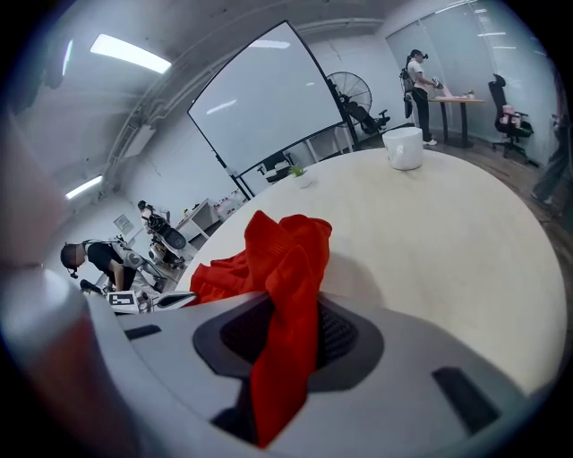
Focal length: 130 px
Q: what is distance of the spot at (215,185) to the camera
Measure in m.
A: ~2.941 meters
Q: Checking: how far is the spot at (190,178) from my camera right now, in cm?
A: ~275.9 centimeters
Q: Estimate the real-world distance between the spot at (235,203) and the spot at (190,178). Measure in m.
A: ~1.387 meters
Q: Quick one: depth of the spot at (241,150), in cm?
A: ~113.6 centimeters
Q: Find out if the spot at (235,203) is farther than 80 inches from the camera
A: yes
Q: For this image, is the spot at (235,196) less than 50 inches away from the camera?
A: no
